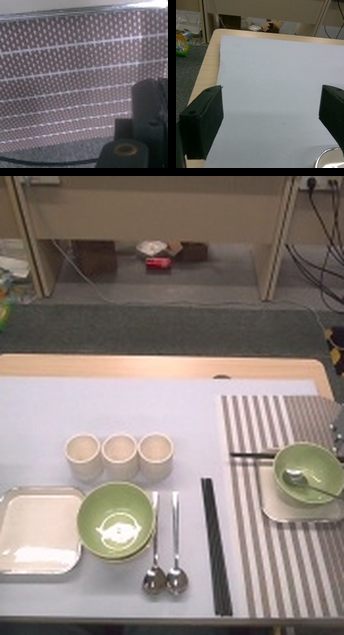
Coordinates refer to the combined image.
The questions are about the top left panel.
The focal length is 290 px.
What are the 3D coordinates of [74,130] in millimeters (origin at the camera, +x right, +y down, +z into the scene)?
(-5, 26, 167)

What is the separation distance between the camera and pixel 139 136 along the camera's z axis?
0.08 meters

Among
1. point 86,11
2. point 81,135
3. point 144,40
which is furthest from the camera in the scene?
point 81,135

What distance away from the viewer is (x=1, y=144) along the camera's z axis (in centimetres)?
17.1

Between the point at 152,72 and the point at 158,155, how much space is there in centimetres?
6.0

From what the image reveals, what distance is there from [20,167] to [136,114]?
893 mm

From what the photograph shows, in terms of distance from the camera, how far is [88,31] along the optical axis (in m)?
0.12

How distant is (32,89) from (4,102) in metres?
0.02

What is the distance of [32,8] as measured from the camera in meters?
0.10

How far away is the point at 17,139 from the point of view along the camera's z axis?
16.9cm

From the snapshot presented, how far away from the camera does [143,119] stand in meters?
0.08

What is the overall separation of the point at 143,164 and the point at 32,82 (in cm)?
7.9

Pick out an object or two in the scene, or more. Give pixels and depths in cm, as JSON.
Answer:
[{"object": "striped mat", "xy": [13, 89], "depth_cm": 13.5}]

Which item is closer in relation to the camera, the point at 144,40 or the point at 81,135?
the point at 144,40

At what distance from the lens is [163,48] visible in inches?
4.78

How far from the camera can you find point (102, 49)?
0.401 ft

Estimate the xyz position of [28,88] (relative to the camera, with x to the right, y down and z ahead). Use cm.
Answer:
(-2.4, 0.2, 13.5)

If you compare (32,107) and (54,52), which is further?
(32,107)
